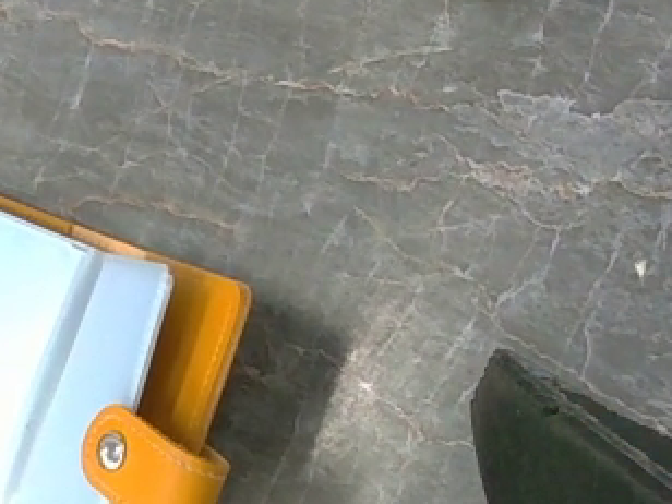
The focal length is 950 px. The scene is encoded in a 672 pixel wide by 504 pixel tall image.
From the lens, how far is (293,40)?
297 mm

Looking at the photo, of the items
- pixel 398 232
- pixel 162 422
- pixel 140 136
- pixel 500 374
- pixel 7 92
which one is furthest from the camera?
pixel 7 92

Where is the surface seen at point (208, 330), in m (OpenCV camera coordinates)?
(-0.033, 0.020, 0.238)

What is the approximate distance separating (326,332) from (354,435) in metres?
0.03

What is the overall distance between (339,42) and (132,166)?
78 millimetres

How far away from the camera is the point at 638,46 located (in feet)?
0.86

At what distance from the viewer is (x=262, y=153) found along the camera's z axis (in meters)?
0.29

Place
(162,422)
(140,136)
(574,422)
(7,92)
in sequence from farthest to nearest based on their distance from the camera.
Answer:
(7,92) > (140,136) > (162,422) > (574,422)

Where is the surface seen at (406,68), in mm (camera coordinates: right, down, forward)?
(20, -54, 282)

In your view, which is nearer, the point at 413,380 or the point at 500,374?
the point at 500,374

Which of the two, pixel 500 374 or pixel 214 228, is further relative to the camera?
pixel 214 228

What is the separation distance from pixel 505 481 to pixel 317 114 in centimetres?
17.1

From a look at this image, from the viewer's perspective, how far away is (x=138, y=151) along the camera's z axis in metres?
0.31

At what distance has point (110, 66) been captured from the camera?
31.7 centimetres

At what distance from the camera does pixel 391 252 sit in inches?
10.65

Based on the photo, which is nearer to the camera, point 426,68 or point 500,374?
point 500,374

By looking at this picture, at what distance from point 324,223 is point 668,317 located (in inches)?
3.74

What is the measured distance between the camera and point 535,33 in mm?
272

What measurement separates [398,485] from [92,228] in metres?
0.13

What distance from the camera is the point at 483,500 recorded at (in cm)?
24.7

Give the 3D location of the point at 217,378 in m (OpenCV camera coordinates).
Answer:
(-0.030, 0.031, 0.230)

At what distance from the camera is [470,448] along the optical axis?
0.25 metres
